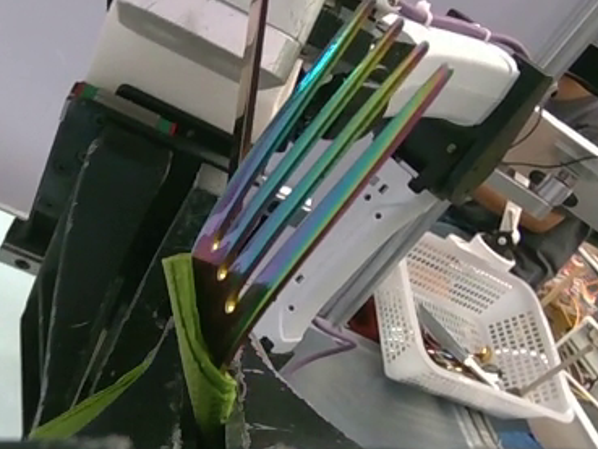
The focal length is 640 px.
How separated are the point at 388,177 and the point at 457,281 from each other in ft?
2.32

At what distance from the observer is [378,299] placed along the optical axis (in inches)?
40.87

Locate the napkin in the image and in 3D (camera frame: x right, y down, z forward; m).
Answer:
(201, 347), at (-0.016, 0.021, 0.105)

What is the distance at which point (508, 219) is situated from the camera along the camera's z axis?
1267 millimetres

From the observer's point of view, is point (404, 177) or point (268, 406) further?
point (404, 177)

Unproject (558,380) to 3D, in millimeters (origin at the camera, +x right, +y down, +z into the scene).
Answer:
(416, 253, 1066)

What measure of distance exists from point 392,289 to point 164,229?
85.6cm

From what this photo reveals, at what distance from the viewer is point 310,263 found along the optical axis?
1.825 ft

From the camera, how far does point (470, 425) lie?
1.00 metres

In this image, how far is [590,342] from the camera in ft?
13.34

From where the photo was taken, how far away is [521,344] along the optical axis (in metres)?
1.14

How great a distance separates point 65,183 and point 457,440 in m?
0.87

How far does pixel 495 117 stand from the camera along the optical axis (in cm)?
49.8

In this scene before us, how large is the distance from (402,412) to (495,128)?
538 mm

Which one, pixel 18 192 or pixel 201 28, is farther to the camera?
pixel 18 192

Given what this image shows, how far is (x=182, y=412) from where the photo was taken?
0.09 meters

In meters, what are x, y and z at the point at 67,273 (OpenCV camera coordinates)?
(-0.071, 0.015, 0.186)

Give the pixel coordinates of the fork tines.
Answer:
[320, 128]

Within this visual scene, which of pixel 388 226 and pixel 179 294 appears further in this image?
pixel 388 226
